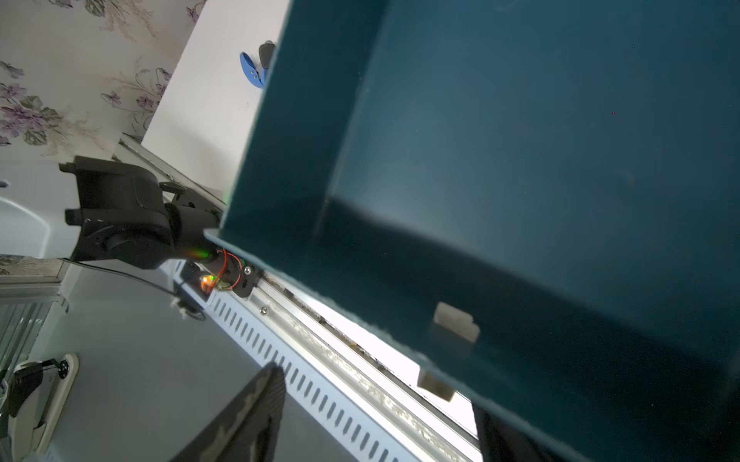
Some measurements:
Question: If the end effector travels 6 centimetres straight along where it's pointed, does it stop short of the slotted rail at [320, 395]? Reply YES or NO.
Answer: YES.

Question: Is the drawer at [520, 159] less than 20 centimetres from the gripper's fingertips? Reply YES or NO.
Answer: YES.

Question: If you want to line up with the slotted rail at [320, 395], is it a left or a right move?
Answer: left

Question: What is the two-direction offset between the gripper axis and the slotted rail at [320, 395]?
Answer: 5.5 centimetres to the left; 18.6 centimetres down.

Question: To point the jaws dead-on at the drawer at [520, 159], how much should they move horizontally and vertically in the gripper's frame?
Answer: 6.9 centimetres to the right; 6.1 centimetres up.

